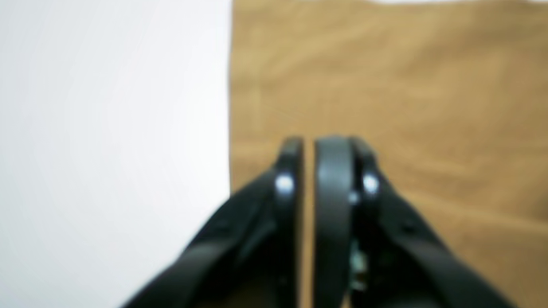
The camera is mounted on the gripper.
1. Guess how far the spot at (42, 263) is from the lens. Measure in cm. Roughly is fine. Just the number.
24
2. Estimate depth: the spot at (46, 294). Measure in cm. Roughly is fine. Just the number.
23
3. What's the distance between the T-shirt located at (519, 75) and the spot at (256, 142)? Measure in cm. Roughly is fine. Just the number.
15
4. Depth of the spot at (17, 277) from the viewer? Measure in cm. Roughly is fine. Just the number.
24
5. Guess how far the T-shirt located at (519, 75) is from the lens. Measure in cm. Roughly is fine. Just the number.
23
6. In this picture, how far from the camera is the spot at (72, 84)? Measure in cm. Roughly is fine. Just the number.
28
